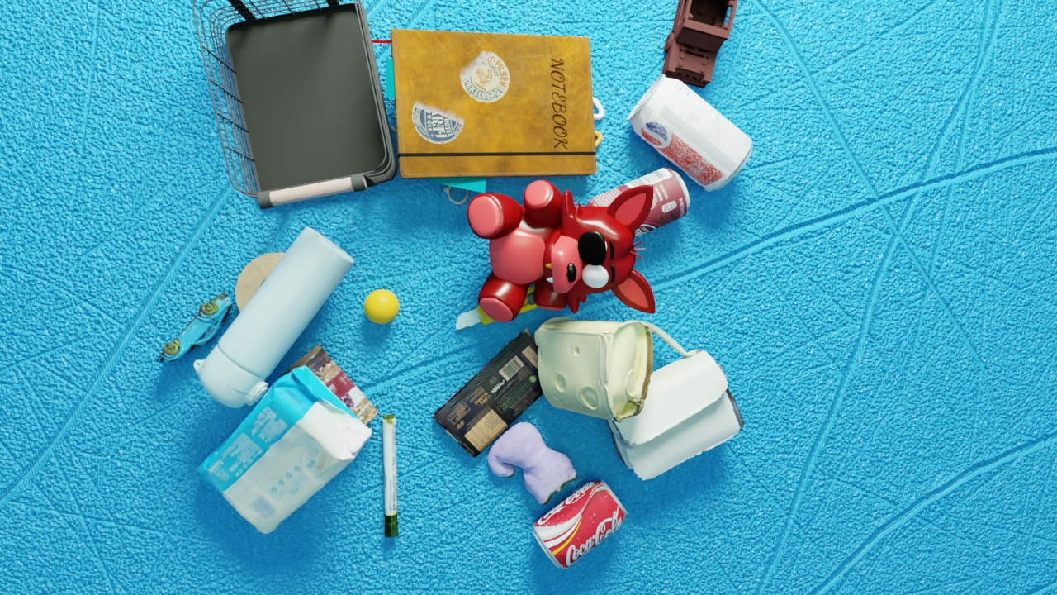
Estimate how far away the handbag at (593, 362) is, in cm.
86.4
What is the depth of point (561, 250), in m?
0.780
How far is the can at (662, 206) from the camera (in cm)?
89.9
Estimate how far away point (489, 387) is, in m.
0.904
